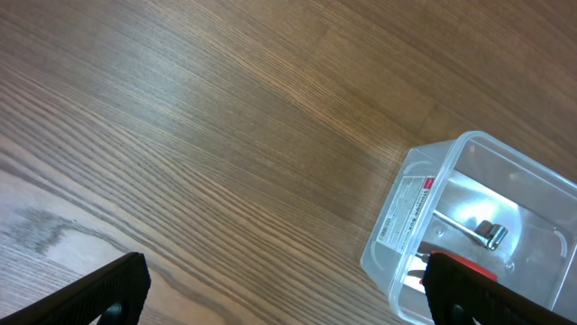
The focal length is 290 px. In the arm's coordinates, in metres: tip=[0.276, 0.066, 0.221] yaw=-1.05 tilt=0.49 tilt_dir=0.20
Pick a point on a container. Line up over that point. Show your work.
Container: pixel (467, 179)
Spot straight below the gripper: (253, 194)
Error right in the picture ≈ 0.271 m
Error up in the picture ≈ 0.016 m
Picture right, in the arm's axes = (cos(yaw), sin(yaw)) = (cos(-1.05), sin(-1.05)) = (0.498, -0.867)
Picture up, in the arm's axes = (-sin(yaw), cos(yaw)) = (0.867, 0.498)
Move = error right × picture right + error up × picture up = 0.271 × (0.498, -0.867) + 0.016 × (0.867, 0.498) = (0.149, -0.227) m
Goal = tip + move = (0.276, 0.066) + (0.149, -0.227) = (0.425, -0.161) m
Distance to move = √(0.149² + (-0.227)²) = 0.272 m
Lined up to begin with (within 0.02 m)? 0.272 ≥ 0.02, so no
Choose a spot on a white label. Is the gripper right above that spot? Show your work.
White label: pixel (413, 190)
Spot straight below the gripper: (253, 194)
Error right in the picture ≈ 0.160 m
Error up in the picture ≈ 0.008 m
Picture right, in the arm's axes = (cos(yaw), sin(yaw)) = (cos(-1.05), sin(-1.05)) = (0.498, -0.867)
Picture up, in the arm's axes = (-sin(yaw), cos(yaw)) = (0.867, 0.498)
Move = error right × picture right + error up × picture up = 0.160 × (0.498, -0.867) + 0.008 × (0.867, 0.498) = (0.087, -0.135) m
Goal = tip + move = (0.276, 0.066) + (0.087, -0.135) = (0.363, -0.069) m
Distance to move = √(0.087² + (-0.135)²) = 0.161 m
Lined up (within 0.02 m)? 0.161 ≥ 0.02, so no
